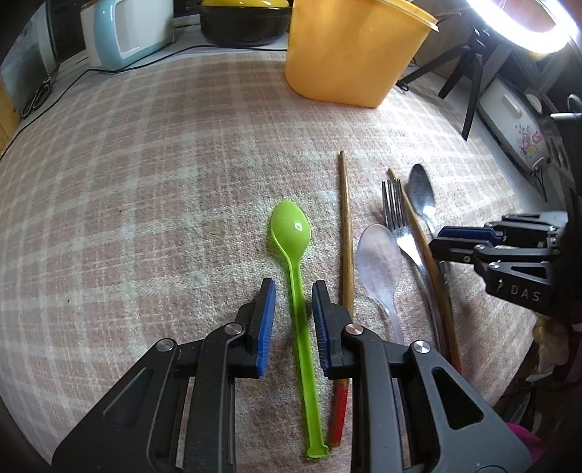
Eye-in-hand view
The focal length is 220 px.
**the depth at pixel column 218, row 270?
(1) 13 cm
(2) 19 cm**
1

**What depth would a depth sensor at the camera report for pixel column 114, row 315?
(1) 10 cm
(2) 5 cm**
1

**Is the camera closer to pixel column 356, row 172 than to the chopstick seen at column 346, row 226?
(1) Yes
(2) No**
2

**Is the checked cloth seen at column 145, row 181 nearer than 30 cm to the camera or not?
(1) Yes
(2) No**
1

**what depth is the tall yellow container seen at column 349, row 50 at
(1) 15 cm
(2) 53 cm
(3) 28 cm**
1

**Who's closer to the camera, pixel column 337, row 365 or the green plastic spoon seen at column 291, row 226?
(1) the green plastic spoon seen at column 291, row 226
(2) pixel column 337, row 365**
2

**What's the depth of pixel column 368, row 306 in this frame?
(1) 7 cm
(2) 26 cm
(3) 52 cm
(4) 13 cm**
4

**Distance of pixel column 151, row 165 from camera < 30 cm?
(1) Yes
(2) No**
1

